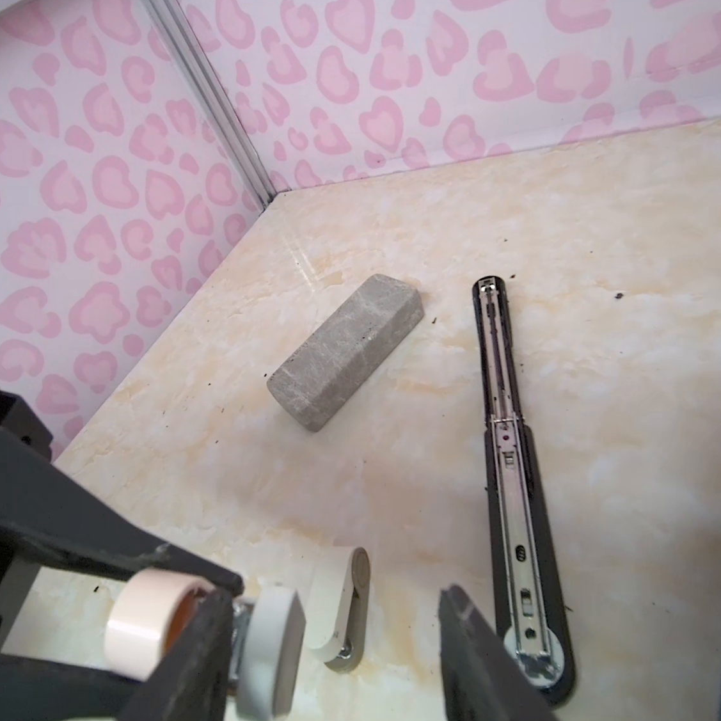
Would you say the grey block at column 349, row 345 is wider than 0.042 metres? (Y/N)
Y

If the robot picked up the pink roll at column 157, row 601 and carried it to the grey block at column 349, row 345, would that object end up farther from the camera or closer to it than where it started?
Farther

In this wrist-camera shot, is the grey block at column 349, row 345 to the right or the left of the pink roll at column 157, row 601?
Right

